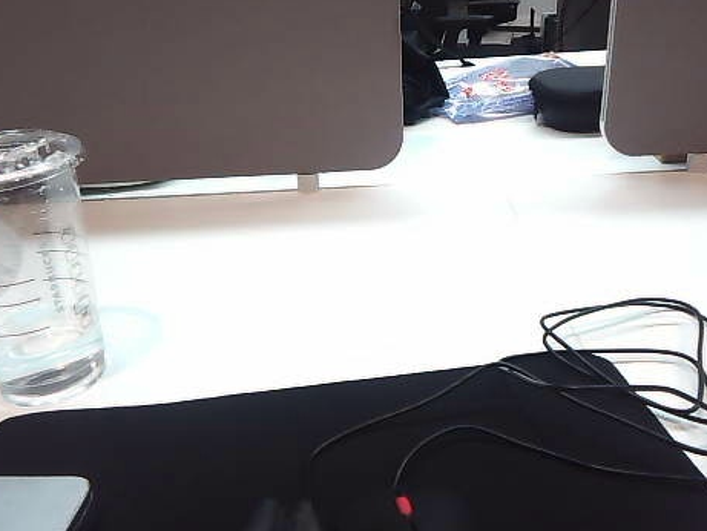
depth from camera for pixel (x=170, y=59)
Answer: 67.6cm
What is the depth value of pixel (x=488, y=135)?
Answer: 89.1cm
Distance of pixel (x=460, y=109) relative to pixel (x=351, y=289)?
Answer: 52.3cm
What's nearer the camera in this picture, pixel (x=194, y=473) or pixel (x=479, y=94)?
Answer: pixel (x=194, y=473)
